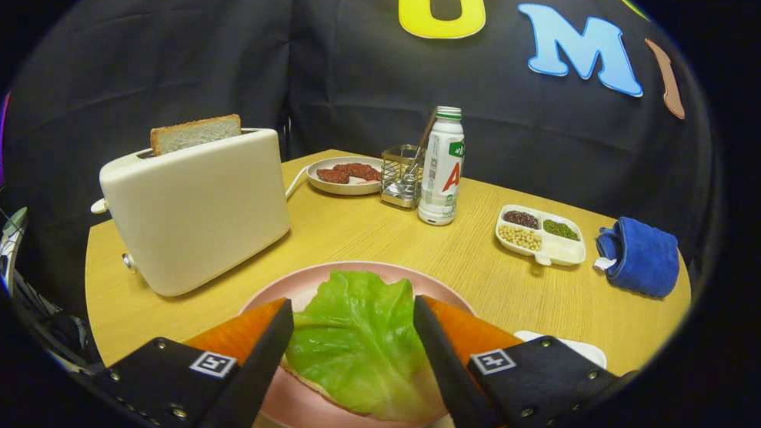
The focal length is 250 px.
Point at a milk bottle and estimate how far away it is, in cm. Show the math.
Position in the image: (441, 166)
Edge pixels: (423, 163), (462, 168)
Apparent size = sqrt((462 - 423)**2 + (168 - 163)**2) = 39 px
Physical size ~ 5.6 cm
Distance = focal length * physical size / apparent size = 250 * 5.6 / 39 = 35.9 cm
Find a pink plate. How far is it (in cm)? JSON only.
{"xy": [288, 287], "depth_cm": 22.7}
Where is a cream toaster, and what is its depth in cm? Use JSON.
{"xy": [196, 205], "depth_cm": 21.4}
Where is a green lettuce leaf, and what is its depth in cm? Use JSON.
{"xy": [356, 344], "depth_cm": 14.3}
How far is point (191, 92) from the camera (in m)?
0.592
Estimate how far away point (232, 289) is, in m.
0.246
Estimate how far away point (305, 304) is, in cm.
22.1
